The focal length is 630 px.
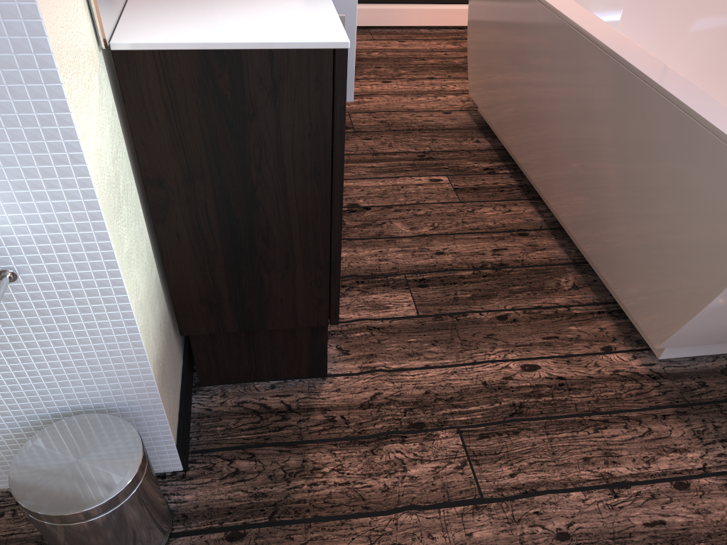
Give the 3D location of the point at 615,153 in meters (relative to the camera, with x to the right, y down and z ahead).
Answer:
(0.68, -0.39, 1.69)

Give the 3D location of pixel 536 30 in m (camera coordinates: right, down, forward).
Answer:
(0.58, -0.90, 2.12)

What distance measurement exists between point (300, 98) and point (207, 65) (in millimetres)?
158

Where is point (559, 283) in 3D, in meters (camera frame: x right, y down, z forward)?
(0.62, -0.04, 1.98)

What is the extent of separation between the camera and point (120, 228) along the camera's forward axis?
38.7 inches

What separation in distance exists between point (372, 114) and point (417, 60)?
0.81m

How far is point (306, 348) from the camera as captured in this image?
61.0 inches

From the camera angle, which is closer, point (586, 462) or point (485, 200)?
point (586, 462)

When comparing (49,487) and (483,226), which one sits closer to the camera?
(49,487)

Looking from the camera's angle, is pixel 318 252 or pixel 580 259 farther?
pixel 580 259

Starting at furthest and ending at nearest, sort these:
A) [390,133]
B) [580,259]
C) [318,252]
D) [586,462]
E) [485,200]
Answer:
1. [390,133]
2. [485,200]
3. [580,259]
4. [586,462]
5. [318,252]

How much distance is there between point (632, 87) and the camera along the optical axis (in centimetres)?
159

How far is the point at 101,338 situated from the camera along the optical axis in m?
1.06

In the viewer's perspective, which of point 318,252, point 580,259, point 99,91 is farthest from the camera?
point 580,259

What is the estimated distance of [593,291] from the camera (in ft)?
6.43

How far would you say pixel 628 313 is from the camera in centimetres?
183

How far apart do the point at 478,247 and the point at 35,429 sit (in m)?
1.43

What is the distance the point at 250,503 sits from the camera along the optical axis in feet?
4.46

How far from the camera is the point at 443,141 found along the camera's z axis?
8.98 ft

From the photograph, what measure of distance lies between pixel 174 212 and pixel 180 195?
0.04 metres

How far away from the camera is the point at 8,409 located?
1161 mm

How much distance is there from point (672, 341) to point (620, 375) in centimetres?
17

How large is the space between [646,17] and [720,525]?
2.14 meters
